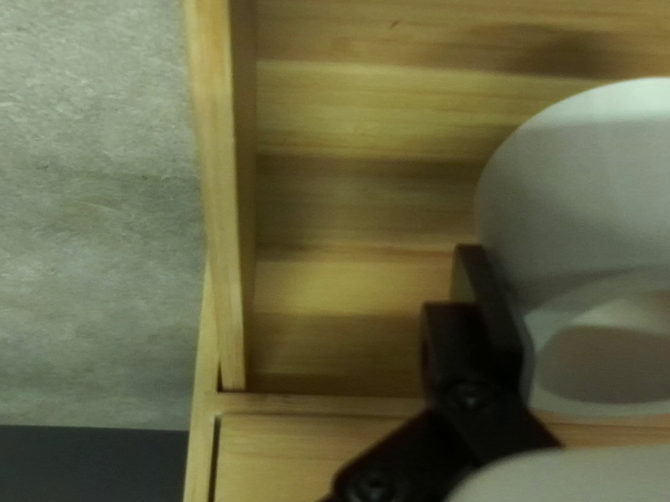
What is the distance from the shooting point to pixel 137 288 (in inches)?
12.94

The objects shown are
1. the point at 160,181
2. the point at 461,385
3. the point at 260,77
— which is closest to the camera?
the point at 461,385

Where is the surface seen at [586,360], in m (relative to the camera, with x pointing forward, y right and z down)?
(0.164, 0.054, 0.023)

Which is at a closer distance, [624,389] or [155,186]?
[624,389]

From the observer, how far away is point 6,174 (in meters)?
0.255

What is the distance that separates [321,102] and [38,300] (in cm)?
19.6

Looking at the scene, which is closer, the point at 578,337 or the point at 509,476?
the point at 509,476

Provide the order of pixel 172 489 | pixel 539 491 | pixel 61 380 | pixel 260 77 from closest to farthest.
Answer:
pixel 539 491 < pixel 260 77 < pixel 61 380 < pixel 172 489

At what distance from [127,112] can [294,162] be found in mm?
52

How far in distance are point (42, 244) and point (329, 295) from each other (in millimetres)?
127

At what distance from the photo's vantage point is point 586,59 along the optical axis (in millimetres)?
195

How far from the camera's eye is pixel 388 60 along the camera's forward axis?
0.641ft

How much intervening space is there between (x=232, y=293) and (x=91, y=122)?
97mm

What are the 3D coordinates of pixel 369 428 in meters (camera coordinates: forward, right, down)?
(0.204, 0.009, 0.048)

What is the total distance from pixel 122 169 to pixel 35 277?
0.317 feet

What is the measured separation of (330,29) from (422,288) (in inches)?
3.70

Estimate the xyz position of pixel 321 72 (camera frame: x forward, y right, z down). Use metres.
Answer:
(0.198, -0.004, -0.046)

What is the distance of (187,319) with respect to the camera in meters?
0.358

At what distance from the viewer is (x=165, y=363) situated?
40.8cm

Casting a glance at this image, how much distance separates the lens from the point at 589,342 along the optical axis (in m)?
0.163

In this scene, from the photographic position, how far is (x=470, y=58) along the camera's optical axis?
19.4 cm

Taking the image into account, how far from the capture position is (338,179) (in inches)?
9.19

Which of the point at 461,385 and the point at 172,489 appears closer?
the point at 461,385
